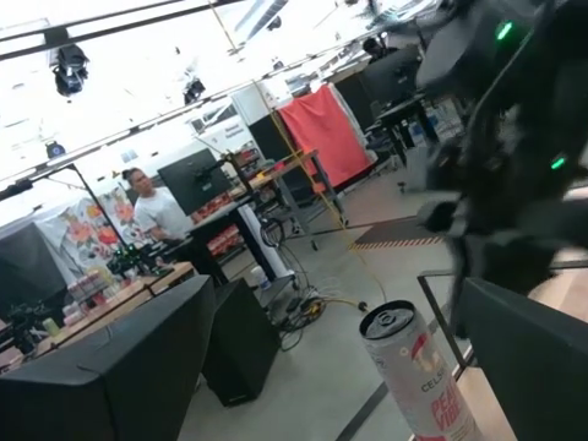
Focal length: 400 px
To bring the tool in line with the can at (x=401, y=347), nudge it right.
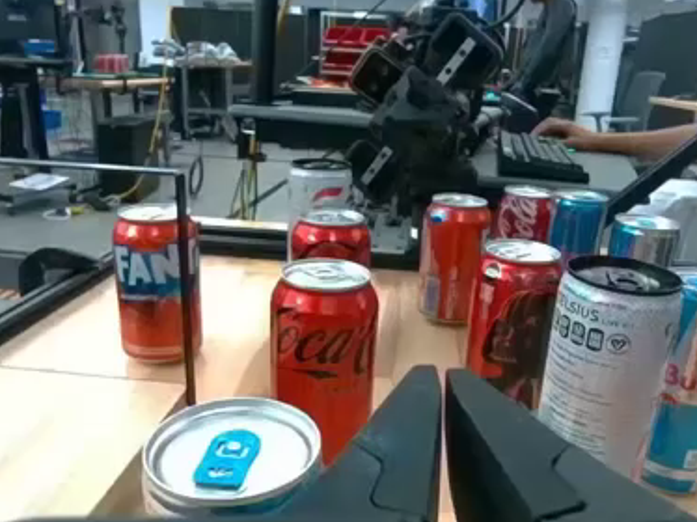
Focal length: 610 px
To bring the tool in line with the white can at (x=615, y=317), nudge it right.
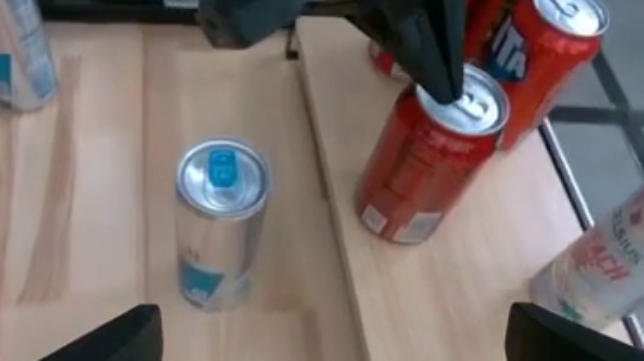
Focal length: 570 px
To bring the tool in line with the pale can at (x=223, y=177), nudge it left.
